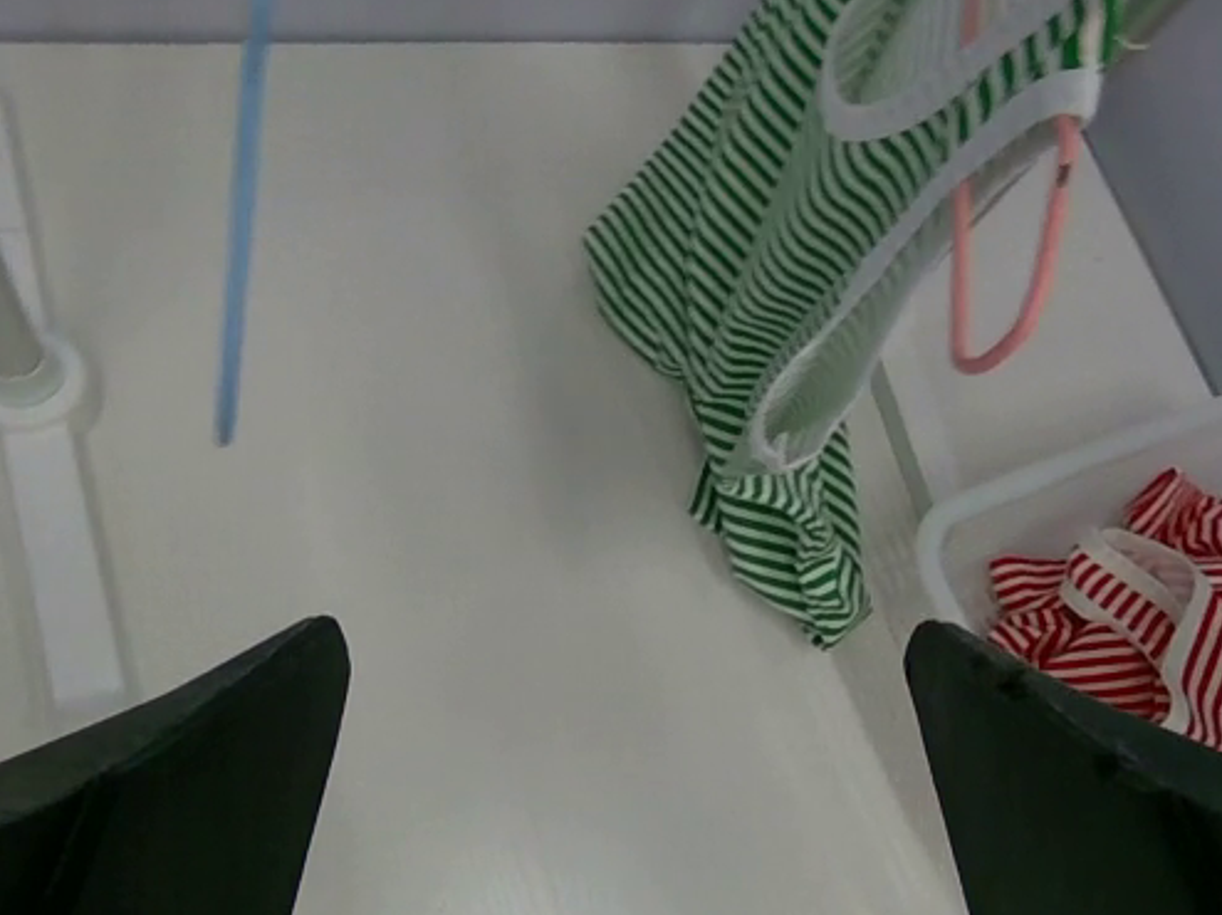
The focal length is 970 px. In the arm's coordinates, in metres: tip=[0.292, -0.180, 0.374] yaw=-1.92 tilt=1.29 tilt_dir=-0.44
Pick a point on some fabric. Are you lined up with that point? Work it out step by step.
Fabric: at (755, 260)
Where the gripper would land if lowered vertically: (412, 842)
Gap right in the picture ≈ 0.110 m
Gap up in the picture ≈ 0.240 m
Picture right, in the arm's axes = (cos(yaw), sin(yaw)) = (cos(-1.92), sin(-1.92)) = (-0.342, -0.940)
Picture up, in the arm's axes = (-sin(yaw), cos(yaw)) = (0.940, -0.342)
Move = gap right × picture right + gap up × picture up = 0.110 × (-0.342, -0.940) + 0.240 × (0.940, -0.342) = (0.188, -0.185) m
New position = tip + move = (0.292, -0.180) + (0.188, -0.185) = (0.480, -0.365) m
Length of the move = √(0.188² + (-0.185)²) = 0.264 m
Lined up (within 0.02 m)? 0.264 ≥ 0.02, so no
